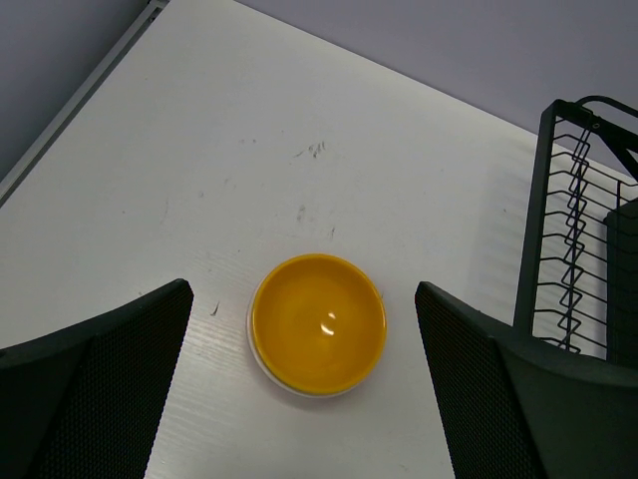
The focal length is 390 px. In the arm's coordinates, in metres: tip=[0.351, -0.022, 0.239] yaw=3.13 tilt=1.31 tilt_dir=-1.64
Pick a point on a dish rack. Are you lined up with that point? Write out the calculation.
Dish rack: pixel (568, 284)
Where the gripper would land if lowered straight down: (261, 350)
Error right in the picture ≈ 0.354 m
Error up in the picture ≈ 0.097 m
Picture right, in the arm's axes = (cos(yaw), sin(yaw)) = (cos(3.13), sin(3.13)) = (-1.000, 0.012)
Picture up, in the arm's axes = (-sin(yaw), cos(yaw)) = (-0.012, -1.000)
Move = error right · picture right + error up · picture up = 0.354 · (-1.000, 0.012) + 0.097 · (-0.012, -1.000) = (-0.355, -0.093) m
Target = tip + move = (0.351, -0.022) + (-0.355, -0.093) = (-0.004, -0.115) m
Length of the move = √((-0.355)² + (-0.093)²) = 0.367 m
Lined up (within 0.02 m)? 0.367 ≥ 0.02, so no
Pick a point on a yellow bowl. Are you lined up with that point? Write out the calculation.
Yellow bowl: pixel (317, 314)
Where the gripper would land if lowered straight down: (261, 350)
Error right in the picture ≈ 0.050 m
Error up in the picture ≈ 0.037 m
Picture right, in the arm's axes = (cos(yaw), sin(yaw)) = (cos(3.13), sin(3.13)) = (-1.000, 0.012)
Picture up, in the arm's axes = (-sin(yaw), cos(yaw)) = (-0.012, -1.000)
Move = error right · picture right + error up · picture up = 0.050 · (-1.000, 0.012) + 0.037 · (-0.012, -1.000) = (-0.050, -0.036) m
Target = tip + move = (0.351, -0.022) + (-0.050, -0.036) = (0.301, -0.058) m
Length of the move = √((-0.050)² + (-0.036)²) = 0.062 m
Lined up (within 0.02 m)? 0.062 ≥ 0.02, so no
